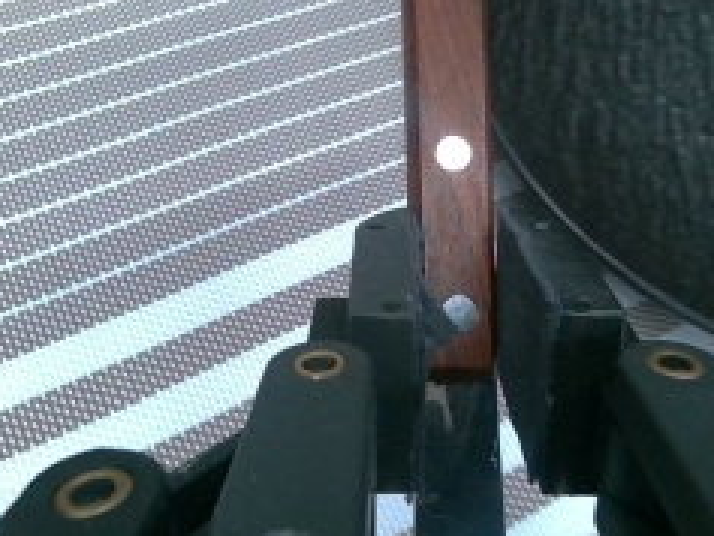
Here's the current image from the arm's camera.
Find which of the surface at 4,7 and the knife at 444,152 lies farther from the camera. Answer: Comparing how far the surface at 4,7 and the knife at 444,152 are from the camera, the farther is the surface at 4,7.
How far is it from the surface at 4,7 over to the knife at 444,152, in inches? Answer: The segment joining the surface at 4,7 and the knife at 444,152 has a length of 6.7 in.
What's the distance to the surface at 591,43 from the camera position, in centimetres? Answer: Looking through the camera, the surface at 591,43 is about 20.4 cm away.
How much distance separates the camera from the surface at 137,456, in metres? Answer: The surface at 137,456 appears at a camera distance of 0.065 m.
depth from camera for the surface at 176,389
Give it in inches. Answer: Along the camera's viewing axis, the surface at 176,389 is 6.5 in out.
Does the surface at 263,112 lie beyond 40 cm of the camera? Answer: No
